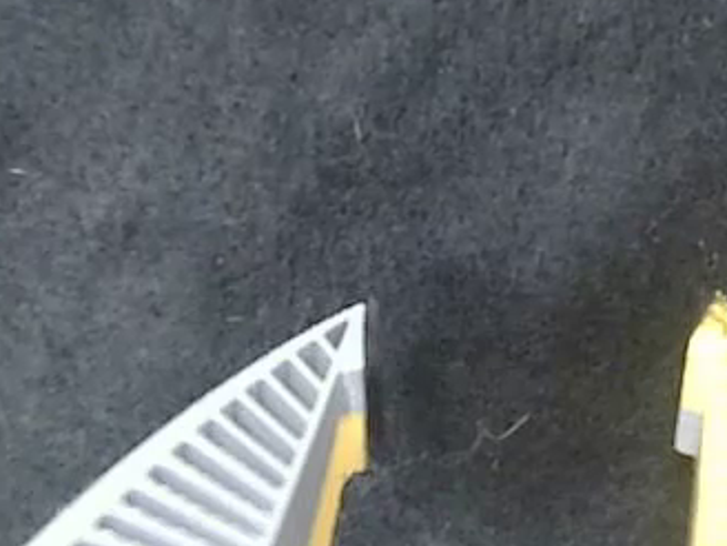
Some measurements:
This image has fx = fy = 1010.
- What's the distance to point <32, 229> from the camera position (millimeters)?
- 137 mm
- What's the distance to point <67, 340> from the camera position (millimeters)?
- 139 mm
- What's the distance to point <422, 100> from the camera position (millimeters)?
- 128 mm
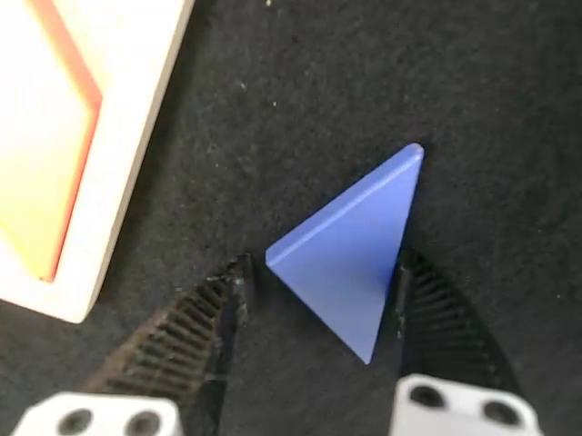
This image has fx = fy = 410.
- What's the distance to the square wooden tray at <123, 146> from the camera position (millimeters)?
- 100 mm
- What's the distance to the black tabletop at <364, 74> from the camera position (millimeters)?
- 97 mm
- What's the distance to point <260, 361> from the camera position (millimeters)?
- 134 mm
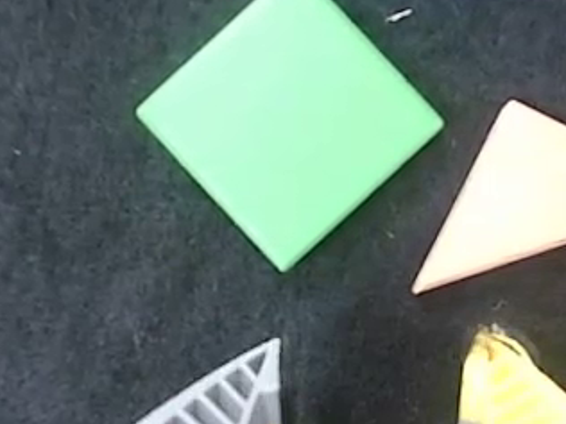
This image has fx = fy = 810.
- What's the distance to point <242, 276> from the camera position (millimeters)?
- 139 mm
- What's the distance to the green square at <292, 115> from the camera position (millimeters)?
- 129 mm
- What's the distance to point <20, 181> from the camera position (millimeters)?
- 141 mm
